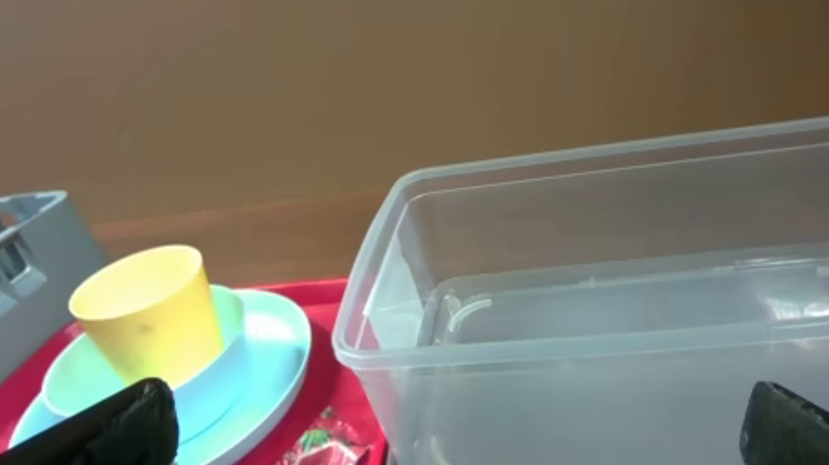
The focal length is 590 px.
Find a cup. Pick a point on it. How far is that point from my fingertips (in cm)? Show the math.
Where the fingertips would meet: at (457, 409), depth ≈ 9.5 cm
Cup: at (152, 312), depth ≈ 32.6 cm
Ahead = object depth - fingertip depth = 32.6 - 9.5 = 23.1 cm
Right of the fingertips ≈ -17.0 cm
Down from the fingertips ≈ 3.2 cm
Distance = √(ahead² + right² + down²) = √(23.1² + (-17.0)² + 3.2²) = 28.9 cm
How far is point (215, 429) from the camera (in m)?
0.349
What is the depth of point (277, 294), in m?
0.465
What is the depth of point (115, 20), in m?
0.602
